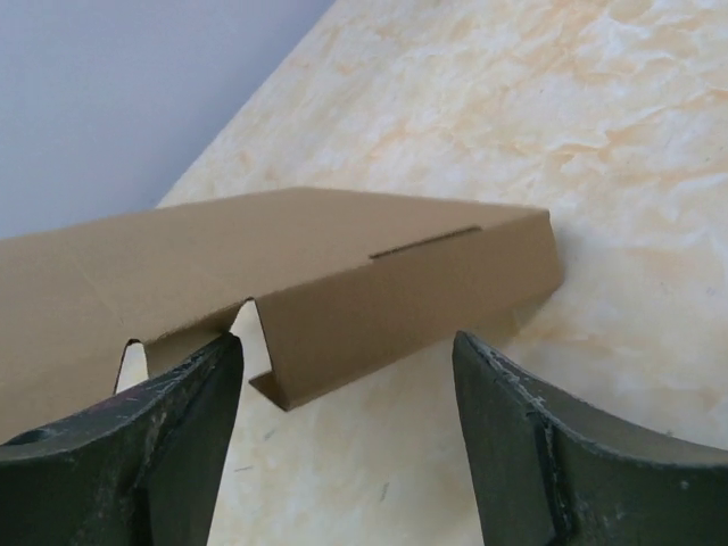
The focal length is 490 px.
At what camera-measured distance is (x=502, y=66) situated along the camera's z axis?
0.32 meters

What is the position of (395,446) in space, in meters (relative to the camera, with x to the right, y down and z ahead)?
(0.014, 0.077, 0.217)

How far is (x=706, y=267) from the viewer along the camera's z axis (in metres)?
0.17

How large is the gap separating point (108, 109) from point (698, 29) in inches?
25.83

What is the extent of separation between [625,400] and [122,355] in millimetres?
159

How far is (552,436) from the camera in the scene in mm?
78

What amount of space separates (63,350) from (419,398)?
0.470 feet

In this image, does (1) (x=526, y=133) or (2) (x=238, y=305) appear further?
(1) (x=526, y=133)

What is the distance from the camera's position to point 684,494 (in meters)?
0.05

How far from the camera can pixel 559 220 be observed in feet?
0.73

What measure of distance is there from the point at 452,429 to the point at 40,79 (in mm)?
671

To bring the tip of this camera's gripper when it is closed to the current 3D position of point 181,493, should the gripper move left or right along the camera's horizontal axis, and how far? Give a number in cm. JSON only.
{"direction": "left", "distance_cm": 3.1}

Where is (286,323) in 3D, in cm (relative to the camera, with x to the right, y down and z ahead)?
(-2.2, 1.4, 14.0)

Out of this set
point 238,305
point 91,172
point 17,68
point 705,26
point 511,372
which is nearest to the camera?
point 511,372

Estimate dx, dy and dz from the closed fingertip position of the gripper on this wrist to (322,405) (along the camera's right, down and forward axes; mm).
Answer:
(-17, 49, 111)

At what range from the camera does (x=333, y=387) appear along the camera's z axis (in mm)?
148

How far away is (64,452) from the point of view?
0.06 metres

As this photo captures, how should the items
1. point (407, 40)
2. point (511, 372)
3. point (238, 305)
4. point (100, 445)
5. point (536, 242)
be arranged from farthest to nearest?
point (407, 40) > point (536, 242) > point (238, 305) > point (511, 372) > point (100, 445)

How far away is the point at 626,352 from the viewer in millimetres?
174

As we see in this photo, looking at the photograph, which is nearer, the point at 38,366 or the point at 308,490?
the point at 38,366

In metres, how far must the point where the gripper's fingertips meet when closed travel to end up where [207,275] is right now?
0.06

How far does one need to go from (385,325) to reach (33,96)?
26.24 inches

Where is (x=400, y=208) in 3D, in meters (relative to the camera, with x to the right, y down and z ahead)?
(0.017, -0.030, 0.229)

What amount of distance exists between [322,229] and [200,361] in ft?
0.34

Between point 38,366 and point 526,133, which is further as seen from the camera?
point 526,133

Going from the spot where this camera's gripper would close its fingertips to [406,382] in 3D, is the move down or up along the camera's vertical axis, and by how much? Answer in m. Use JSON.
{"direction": "down", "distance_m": 0.030}

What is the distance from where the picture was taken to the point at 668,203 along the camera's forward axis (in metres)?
0.19
